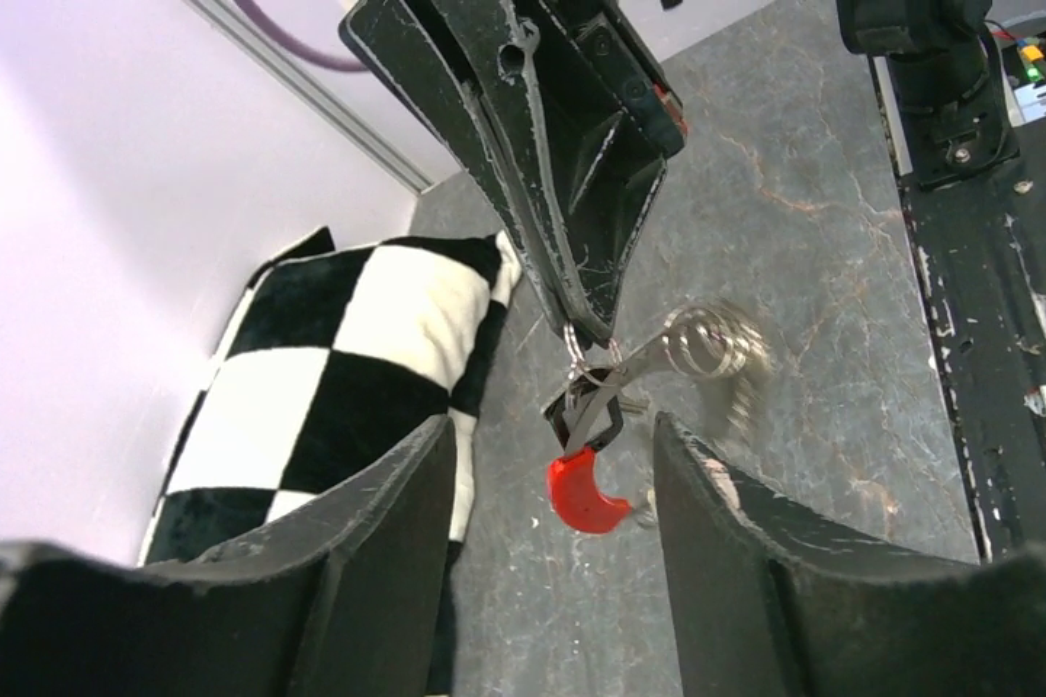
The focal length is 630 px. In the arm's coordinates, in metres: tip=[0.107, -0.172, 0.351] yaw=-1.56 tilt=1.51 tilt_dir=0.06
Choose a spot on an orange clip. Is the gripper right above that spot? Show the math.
Orange clip: pixel (570, 492)
Going straight down, the gripper lands at: (907, 643)
Gap right in the image ≈ -0.022 m
Gap up in the image ≈ 0.001 m
Image right, in the arm's axes = (cos(yaw), sin(yaw)) = (cos(-1.56), sin(-1.56)) = (0.011, -1.000)
Image up, in the arm's axes = (-sin(yaw), cos(yaw)) = (1.000, 0.011)
Move = gap right × image right + gap up × image up = -0.022 × (0.011, -1.000) + 0.001 × (1.000, 0.011) = (0.001, 0.022) m
Goal = tip + move = (0.107, -0.172) + (0.001, 0.022) = (0.108, -0.150) m
Length of the move = √(0.001² + 0.022²) = 0.022 m
Lined up (within 0.02 m)? 0.022 ≥ 0.02, so no
